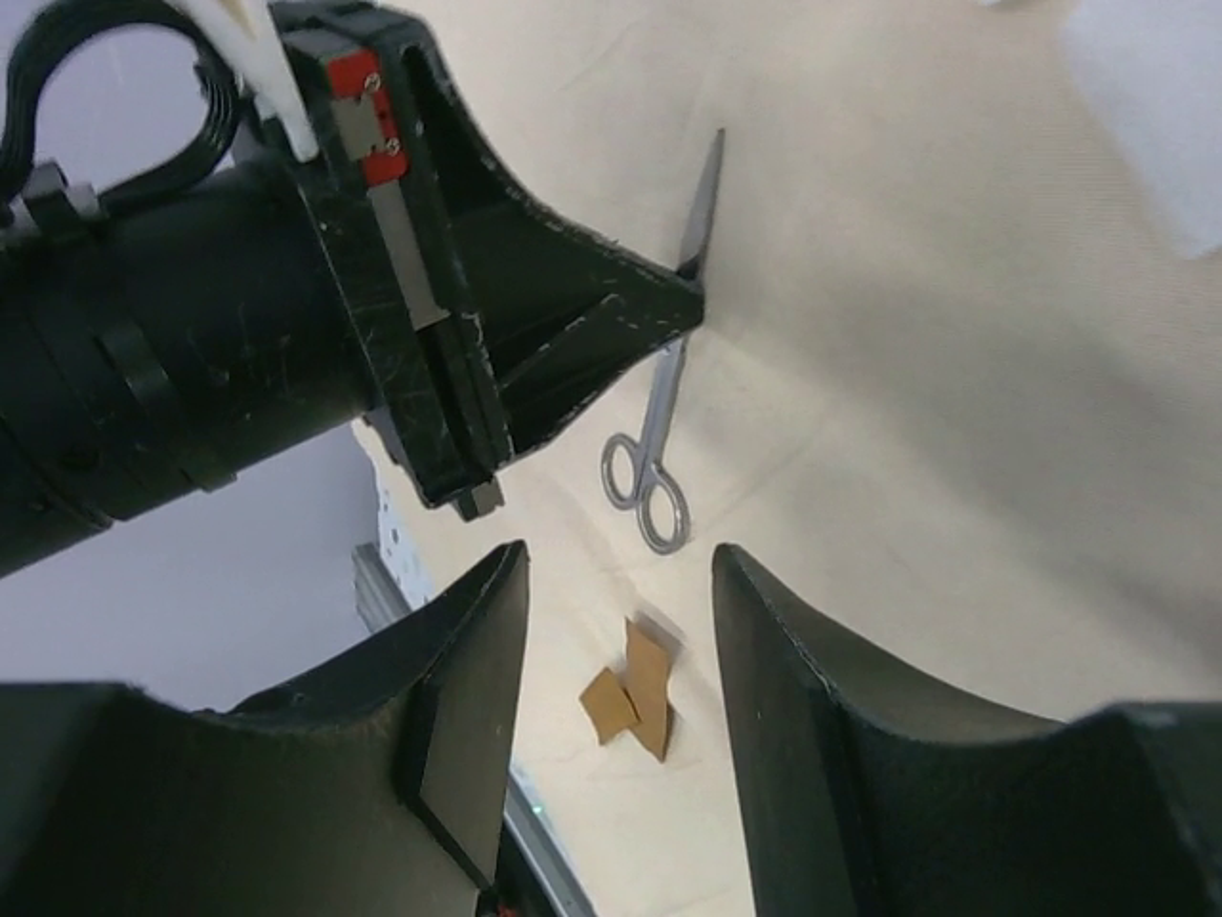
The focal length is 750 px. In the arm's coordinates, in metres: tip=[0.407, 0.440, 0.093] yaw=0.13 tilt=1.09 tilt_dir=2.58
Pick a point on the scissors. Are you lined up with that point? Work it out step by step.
Scissors: pixel (652, 482)
Going straight down, the gripper lands at: (859, 498)
Offset right in the picture ~ -0.088 m
Offset up in the picture ~ -0.017 m, ignoring height (the point only appears above the landing spot because of the viewpoint)
Picture right, in the arm's axes = (cos(yaw), sin(yaw)) = (cos(0.13), sin(0.13)) = (0.992, 0.130)
Picture up, in the arm's axes = (-sin(yaw), cos(yaw)) = (-0.130, 0.992)
Move = offset right * picture right + offset up * picture up = -0.088 * (0.992, 0.130) + (-0.017) * (-0.130, 0.992) = (-0.085, -0.028) m
Target = tip + move = (0.407, 0.440) + (-0.085, -0.028) = (0.322, 0.412) m
Distance to move = sqrt((-0.085)**2 + (-0.028)**2) = 0.089 m
Lined up (within 0.02 m)? 0.089 >= 0.02, so no
